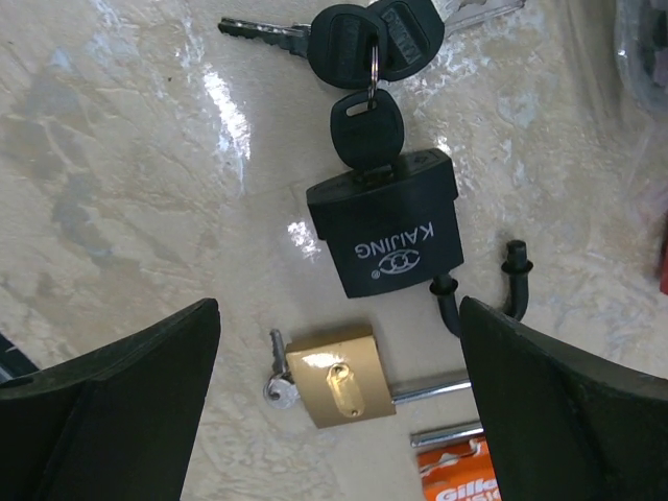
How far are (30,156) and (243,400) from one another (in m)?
0.16

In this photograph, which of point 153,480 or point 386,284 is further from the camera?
point 386,284

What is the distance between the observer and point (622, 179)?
176 mm

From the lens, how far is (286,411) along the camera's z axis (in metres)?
0.24

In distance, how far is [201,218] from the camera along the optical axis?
18.5 cm

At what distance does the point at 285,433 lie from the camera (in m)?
0.25

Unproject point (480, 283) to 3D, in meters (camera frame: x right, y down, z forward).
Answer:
(0.067, 0.013, 0.200)

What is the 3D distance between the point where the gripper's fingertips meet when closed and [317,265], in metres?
0.05

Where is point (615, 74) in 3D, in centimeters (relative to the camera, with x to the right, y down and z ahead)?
(10.6, -7.1, 15.7)

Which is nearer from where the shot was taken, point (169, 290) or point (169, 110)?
point (169, 110)

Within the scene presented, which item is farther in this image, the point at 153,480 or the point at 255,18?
the point at 255,18

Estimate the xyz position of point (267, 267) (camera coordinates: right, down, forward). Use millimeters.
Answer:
(-35, 5, 196)

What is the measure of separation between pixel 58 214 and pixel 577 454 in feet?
0.69

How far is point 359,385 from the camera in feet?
0.69

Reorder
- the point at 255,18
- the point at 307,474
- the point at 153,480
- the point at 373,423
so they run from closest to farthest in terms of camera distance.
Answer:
1. the point at 153,480
2. the point at 255,18
3. the point at 373,423
4. the point at 307,474

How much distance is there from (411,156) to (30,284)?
0.19 m

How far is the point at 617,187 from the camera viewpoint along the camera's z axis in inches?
7.00

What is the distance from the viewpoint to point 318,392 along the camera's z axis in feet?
0.70

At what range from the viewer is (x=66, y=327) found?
8.36 inches

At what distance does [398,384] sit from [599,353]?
11.0 centimetres

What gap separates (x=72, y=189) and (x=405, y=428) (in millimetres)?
215

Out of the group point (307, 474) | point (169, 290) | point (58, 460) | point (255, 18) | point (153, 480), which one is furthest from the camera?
point (307, 474)

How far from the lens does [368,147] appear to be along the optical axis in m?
0.15

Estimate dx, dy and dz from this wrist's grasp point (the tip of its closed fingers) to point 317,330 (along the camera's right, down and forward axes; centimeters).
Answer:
(-1.1, 2.0, 6.3)

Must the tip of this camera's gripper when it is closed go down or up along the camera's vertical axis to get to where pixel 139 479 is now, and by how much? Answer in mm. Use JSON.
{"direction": "down", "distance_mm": 31}

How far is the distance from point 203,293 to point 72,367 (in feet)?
0.39

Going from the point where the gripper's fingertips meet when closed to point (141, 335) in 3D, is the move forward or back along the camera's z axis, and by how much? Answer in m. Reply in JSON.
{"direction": "back", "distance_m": 0.046}
